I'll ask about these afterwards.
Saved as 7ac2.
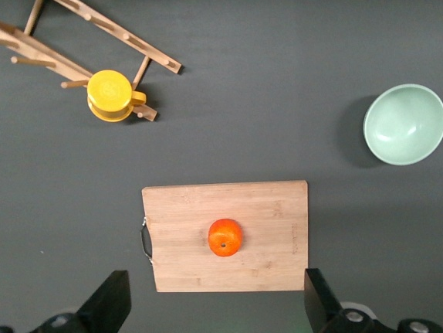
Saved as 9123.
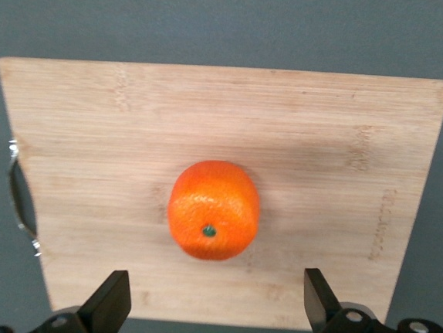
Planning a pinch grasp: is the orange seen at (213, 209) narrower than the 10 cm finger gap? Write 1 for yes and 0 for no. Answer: 1
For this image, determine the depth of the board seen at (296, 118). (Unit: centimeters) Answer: About 22.3 cm from the camera.
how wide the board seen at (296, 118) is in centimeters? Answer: Close to 32.6 cm.
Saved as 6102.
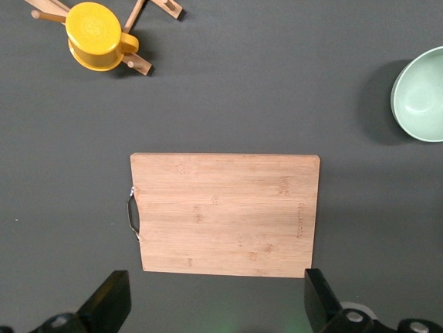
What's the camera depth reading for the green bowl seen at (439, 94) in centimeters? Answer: Roughly 46.3 cm.
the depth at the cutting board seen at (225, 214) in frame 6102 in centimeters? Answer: It's 54.6 cm away.
